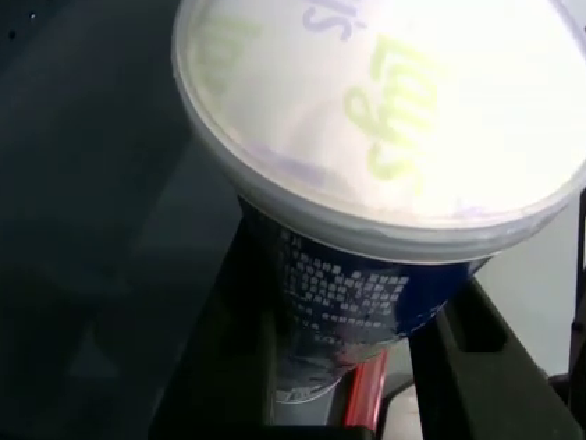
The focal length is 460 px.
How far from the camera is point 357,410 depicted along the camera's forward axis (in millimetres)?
229

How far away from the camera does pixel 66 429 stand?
0.718ft

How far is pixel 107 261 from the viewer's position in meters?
0.26

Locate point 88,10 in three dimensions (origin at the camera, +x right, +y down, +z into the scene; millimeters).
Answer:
(-165, -169, 377)

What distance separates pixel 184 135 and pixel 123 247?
0.09 metres

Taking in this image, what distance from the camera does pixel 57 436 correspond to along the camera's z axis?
0.22 m

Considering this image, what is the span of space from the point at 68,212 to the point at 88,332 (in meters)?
0.08

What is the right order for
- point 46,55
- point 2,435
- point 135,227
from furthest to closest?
point 46,55 → point 135,227 → point 2,435

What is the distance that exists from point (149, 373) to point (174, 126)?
16.5 cm

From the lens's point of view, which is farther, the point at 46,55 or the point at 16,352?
the point at 46,55

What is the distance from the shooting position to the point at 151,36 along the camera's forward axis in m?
0.36

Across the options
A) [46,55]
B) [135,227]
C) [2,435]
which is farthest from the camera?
[46,55]

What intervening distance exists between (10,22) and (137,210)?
0.602ft

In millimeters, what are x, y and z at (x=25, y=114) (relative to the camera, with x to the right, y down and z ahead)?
(-180, -71, 315)

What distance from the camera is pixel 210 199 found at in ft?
0.94

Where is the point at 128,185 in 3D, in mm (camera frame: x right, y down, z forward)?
(-102, -21, 289)

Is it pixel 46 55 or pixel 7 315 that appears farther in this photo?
pixel 46 55

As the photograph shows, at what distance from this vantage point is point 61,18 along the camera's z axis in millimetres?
370

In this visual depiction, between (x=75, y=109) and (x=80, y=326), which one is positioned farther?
(x=75, y=109)

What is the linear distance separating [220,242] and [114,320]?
0.07m

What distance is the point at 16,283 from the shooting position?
25.2 cm

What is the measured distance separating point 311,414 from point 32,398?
137 mm

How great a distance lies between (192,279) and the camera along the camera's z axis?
0.26 meters
